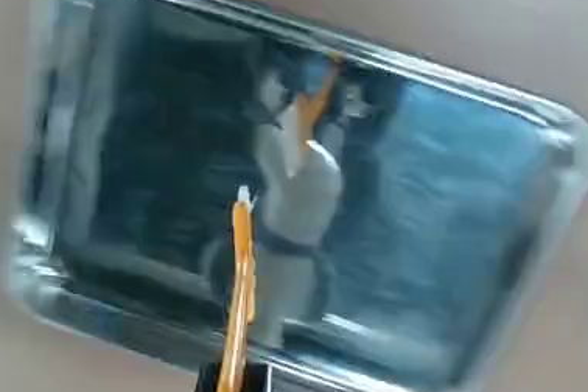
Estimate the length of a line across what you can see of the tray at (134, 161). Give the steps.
Physical span: about 28.3 cm
Edges: (28, 128), (521, 287)
Span in pixels = sqrt((521 - 28)^2 + (287 - 128)^2) = 518 px
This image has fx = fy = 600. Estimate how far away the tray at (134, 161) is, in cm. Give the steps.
Depth = focal length * physical span / span in pixels = 600 * 28.3 / 518 = 32.8 cm
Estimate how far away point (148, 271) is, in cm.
35.5
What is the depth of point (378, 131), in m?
0.30
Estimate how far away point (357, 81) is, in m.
0.30
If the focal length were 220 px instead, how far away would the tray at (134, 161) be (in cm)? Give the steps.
Depth = focal length * physical span / span in pixels = 220 * 28.3 / 518 = 12.0 cm
